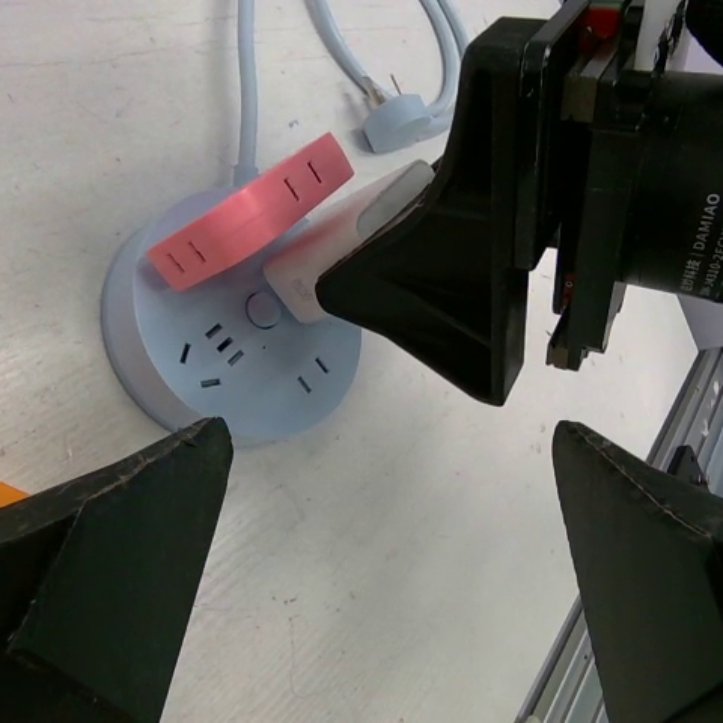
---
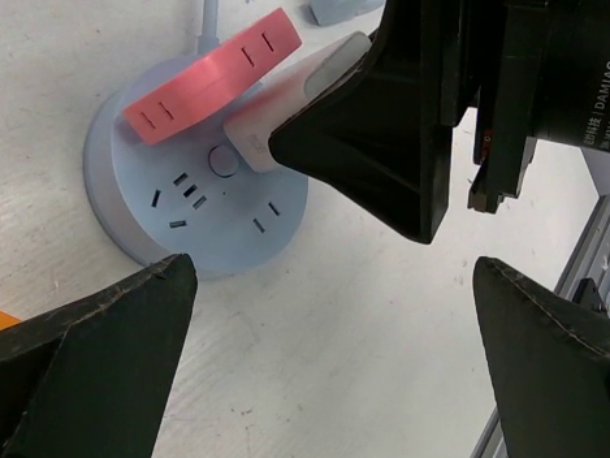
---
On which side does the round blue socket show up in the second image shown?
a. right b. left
b.
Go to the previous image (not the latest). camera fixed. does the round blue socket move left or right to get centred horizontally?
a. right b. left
a.
